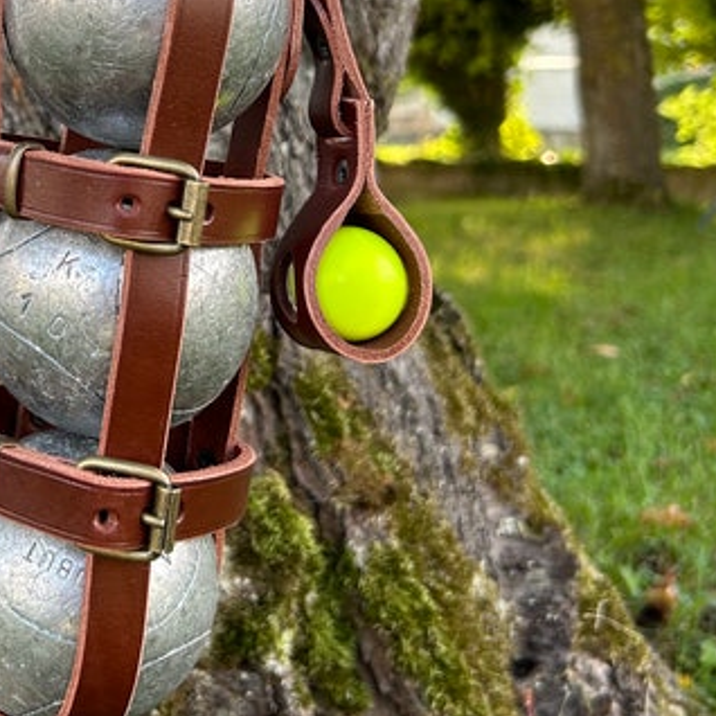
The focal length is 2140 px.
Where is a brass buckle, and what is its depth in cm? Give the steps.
Position in the image: (149, 516)
Edge pixels: (120, 458), (160, 555)
Apparent size = sqrt((160 - 120)^2 + (555 - 458)^2) = 105 px
True size ≈ 2.7 cm
Distance = focal length * true size / apparent size = 2140 * 2.7 / 105 = 55.0 cm
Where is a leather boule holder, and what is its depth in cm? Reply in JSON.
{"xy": [167, 158], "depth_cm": 54.9}
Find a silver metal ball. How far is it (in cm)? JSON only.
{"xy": [46, 600], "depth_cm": 55.7}
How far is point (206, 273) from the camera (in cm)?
56.7
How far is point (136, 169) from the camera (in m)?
0.55
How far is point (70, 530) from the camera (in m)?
0.55
